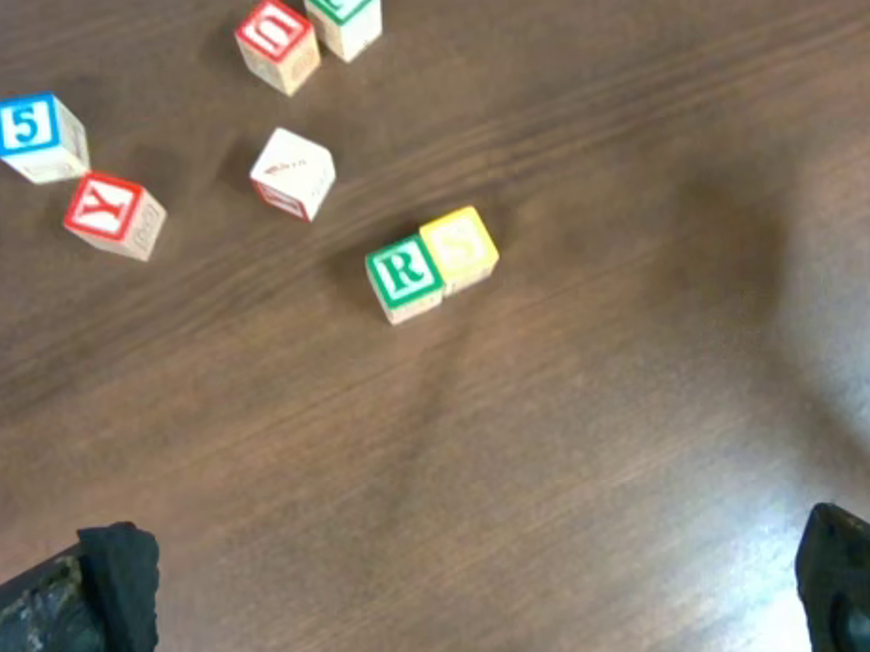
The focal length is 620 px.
[request] If the picture were mirrored horizontally, on which side of the green-lettered cube at column 405, row 276 would the blue-lettered cube at column 34, row 125 show up, right or left?
[reply] Right.
[request] Suppose the yellow-faced cube at column 454, row 235 gets carried past the blue-lettered cube at column 34, row 125 to its far side. Would it go right or left across the image?
[reply] Left.
[request] A horizontal line sweeps up the photo from the bottom edge. Which of the yellow-faced cube at column 454, row 235 or the blue-lettered cube at column 34, row 125 does it touch first?
[reply] The yellow-faced cube.
